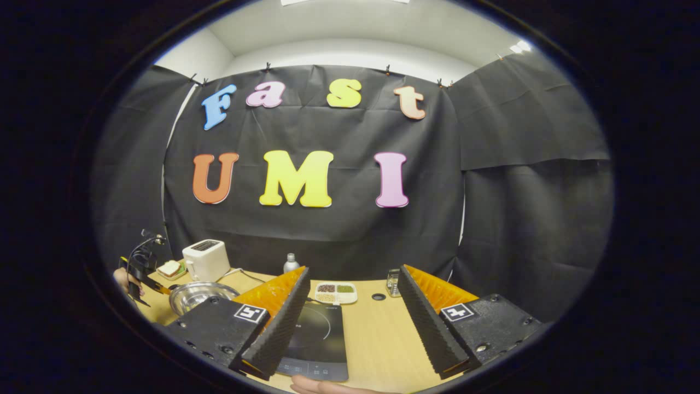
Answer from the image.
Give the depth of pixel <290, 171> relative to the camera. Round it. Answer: 83 centimetres from the camera.
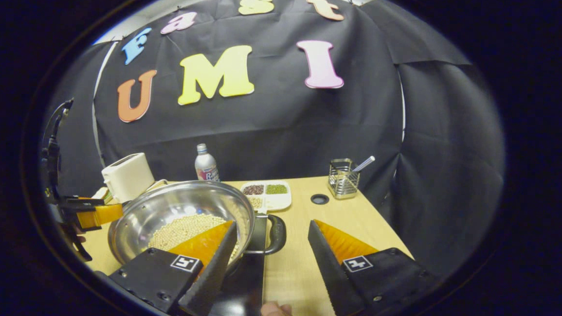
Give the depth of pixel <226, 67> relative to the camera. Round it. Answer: 55 centimetres from the camera.
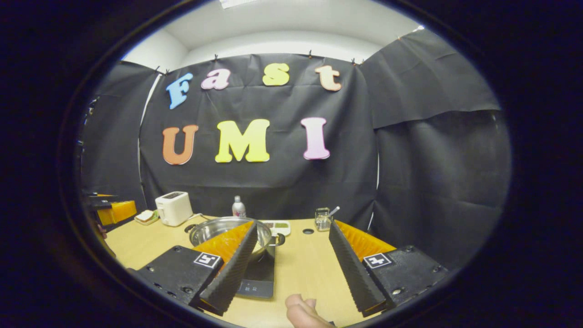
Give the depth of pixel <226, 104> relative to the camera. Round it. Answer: 87 centimetres from the camera.
